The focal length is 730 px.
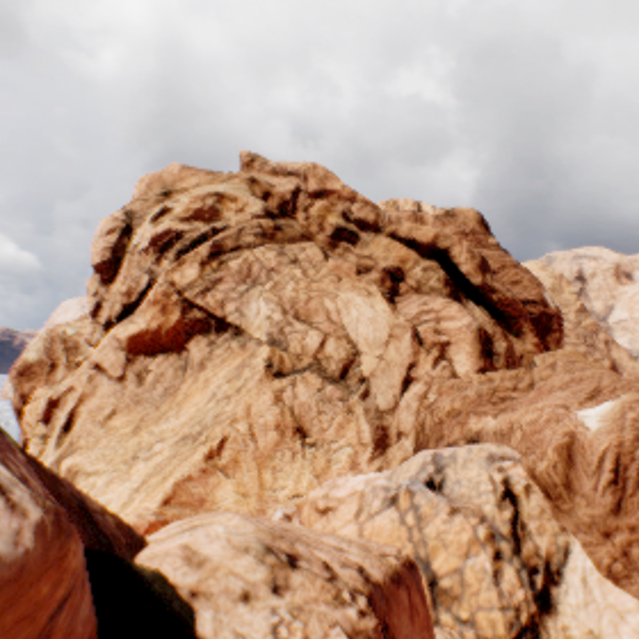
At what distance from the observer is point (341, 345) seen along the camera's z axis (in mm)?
39906

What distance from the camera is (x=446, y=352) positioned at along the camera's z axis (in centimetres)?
4242

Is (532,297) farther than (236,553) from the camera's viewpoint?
Yes

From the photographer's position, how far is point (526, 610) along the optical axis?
25.8 metres

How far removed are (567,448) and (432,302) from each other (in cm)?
1723

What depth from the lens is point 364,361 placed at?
39.8 metres

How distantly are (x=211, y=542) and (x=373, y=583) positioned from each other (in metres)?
2.26

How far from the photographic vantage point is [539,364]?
129 feet

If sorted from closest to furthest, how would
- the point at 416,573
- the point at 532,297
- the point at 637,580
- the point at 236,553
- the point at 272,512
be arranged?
the point at 236,553 < the point at 416,573 < the point at 637,580 < the point at 272,512 < the point at 532,297

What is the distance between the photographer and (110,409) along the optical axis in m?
39.8

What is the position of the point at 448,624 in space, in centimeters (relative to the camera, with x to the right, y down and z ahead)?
(474, 1089, 2618)

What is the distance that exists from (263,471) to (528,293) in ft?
88.9

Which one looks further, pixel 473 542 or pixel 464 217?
pixel 464 217

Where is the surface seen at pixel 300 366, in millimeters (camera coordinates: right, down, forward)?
(-806, 2423, 38606)

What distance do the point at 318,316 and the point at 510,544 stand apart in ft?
57.6

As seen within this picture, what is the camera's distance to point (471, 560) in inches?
1056

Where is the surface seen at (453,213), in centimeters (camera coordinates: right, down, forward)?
(1115, -869, 5862)

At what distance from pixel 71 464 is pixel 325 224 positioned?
2063 centimetres

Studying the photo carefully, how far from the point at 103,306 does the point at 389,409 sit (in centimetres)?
1844

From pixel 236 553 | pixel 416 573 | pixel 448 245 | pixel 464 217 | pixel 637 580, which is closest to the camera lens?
pixel 236 553

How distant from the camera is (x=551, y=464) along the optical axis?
28747mm

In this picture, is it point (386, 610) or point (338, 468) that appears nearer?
point (386, 610)

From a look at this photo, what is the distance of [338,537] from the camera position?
10.9 metres
